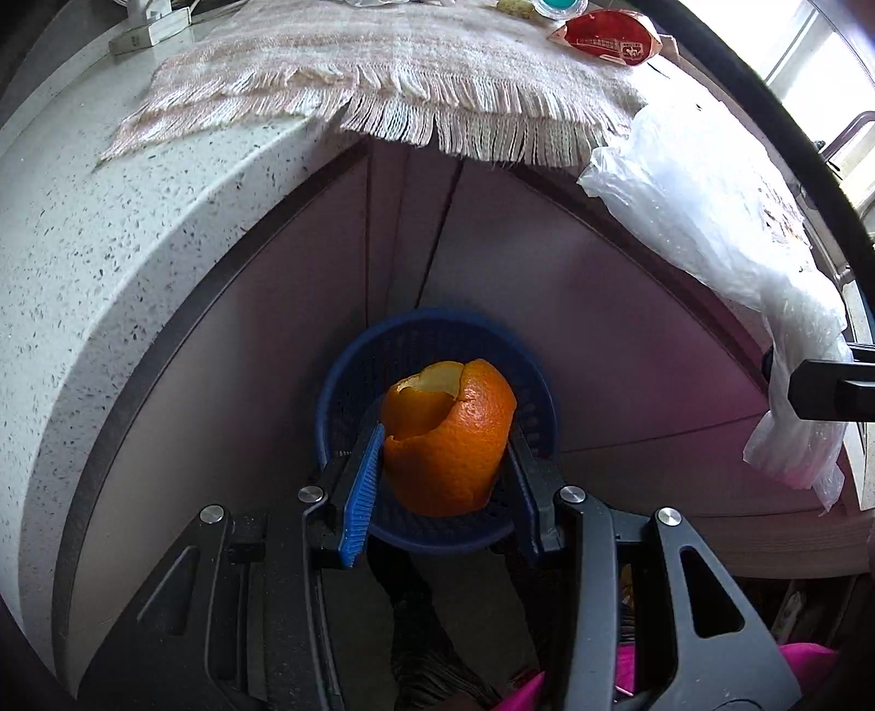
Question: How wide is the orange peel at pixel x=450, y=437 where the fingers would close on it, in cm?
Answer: Somewhere near 4.0 cm.

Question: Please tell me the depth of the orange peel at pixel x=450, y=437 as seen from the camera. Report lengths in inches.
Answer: 3.7 in from the camera.

